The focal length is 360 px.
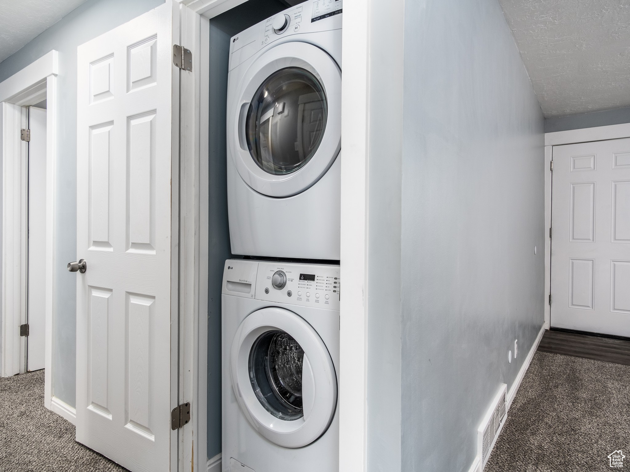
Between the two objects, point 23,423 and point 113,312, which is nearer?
point 113,312

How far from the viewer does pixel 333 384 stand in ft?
3.69

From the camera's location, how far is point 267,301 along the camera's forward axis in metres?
1.30

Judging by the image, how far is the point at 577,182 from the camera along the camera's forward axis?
12.0ft

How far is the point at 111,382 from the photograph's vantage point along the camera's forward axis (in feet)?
5.15

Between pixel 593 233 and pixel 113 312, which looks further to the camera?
pixel 593 233

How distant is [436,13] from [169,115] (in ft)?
3.23

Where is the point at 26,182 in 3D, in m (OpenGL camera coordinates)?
(-2.02, 0.38, -2.53)

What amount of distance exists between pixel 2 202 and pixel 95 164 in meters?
1.40

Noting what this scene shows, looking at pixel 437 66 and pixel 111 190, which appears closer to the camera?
pixel 437 66

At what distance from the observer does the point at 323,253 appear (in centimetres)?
122

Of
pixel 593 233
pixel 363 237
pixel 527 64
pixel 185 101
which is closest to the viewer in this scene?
pixel 363 237

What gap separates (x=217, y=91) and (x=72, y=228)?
1.13 m

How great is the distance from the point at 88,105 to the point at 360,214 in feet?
4.83

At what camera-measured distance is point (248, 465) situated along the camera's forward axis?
4.50ft

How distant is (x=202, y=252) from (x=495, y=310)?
1.41m

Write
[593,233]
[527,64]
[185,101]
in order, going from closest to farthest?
[185,101]
[527,64]
[593,233]

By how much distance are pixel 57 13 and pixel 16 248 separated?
1537 millimetres

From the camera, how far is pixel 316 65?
1.19m

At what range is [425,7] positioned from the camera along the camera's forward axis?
100 cm

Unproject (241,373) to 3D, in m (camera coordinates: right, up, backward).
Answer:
(-0.28, -0.52, -1.36)

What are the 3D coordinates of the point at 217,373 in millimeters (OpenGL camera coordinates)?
(-418, -589, -1542)

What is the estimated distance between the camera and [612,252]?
3506mm
